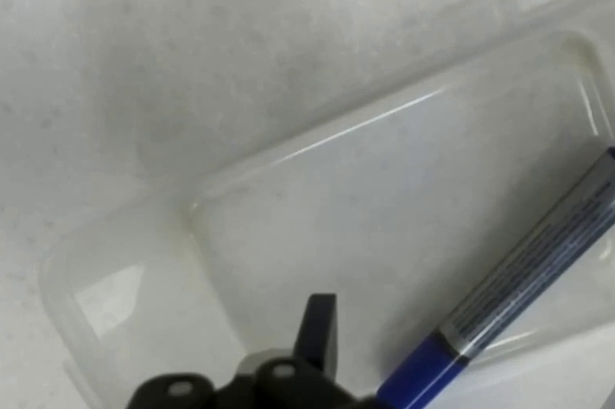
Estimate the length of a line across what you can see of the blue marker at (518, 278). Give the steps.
True size ≈ 1.8 cm
Opposite edges: (500, 261), (538, 297)
Size in pixels = √((538 − 500)² + (297 − 261)²) = 52 px
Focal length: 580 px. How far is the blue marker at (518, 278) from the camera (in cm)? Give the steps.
Distance from the camera = focal length × true size / size in pixels = 580 × 1.8 / 52 = 20.1 cm
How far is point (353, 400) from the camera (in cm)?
10.0
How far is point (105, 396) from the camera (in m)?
0.244
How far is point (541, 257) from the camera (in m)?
0.196
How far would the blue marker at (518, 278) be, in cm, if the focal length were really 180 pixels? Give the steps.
Distance from the camera = focal length × true size / size in pixels = 180 × 1.8 / 52 = 6.2 cm
